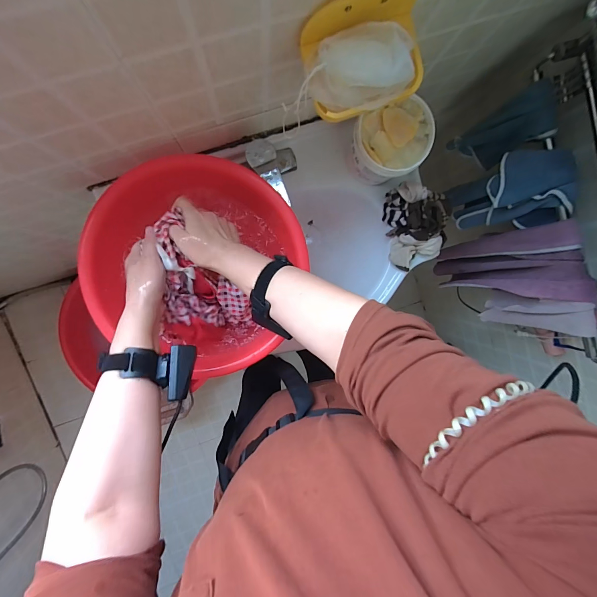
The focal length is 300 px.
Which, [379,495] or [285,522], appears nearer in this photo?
[379,495]

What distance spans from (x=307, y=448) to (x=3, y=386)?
4.366ft

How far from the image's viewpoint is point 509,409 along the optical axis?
0.181 m

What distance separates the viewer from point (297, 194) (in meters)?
0.701

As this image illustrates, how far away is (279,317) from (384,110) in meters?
0.379

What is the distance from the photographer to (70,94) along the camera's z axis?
323 millimetres

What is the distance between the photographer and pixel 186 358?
39.1 centimetres

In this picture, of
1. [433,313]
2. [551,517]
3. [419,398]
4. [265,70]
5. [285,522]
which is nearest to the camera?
[551,517]

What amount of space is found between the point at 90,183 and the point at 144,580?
55.5 cm

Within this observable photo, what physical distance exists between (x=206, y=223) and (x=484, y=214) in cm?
61.1

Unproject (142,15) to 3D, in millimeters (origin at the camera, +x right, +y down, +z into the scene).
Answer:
(-135, -246, 264)

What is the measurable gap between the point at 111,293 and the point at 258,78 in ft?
1.274

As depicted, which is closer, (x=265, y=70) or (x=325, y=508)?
(x=325, y=508)

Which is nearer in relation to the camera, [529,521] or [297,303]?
[529,521]

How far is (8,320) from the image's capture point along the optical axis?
1166 mm

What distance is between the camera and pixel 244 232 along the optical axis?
1.773 feet

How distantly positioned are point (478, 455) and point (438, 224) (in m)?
0.471

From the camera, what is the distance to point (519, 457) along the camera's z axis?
160 millimetres

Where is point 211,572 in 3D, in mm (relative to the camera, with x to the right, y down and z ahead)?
(-68, 214, 237)

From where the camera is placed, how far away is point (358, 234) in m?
0.647

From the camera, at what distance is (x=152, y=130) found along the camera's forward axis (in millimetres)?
426

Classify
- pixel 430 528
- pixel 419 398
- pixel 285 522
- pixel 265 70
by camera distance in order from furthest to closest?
1. pixel 265 70
2. pixel 285 522
3. pixel 419 398
4. pixel 430 528

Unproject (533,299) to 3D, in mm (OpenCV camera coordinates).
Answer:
(488, 1, 632)
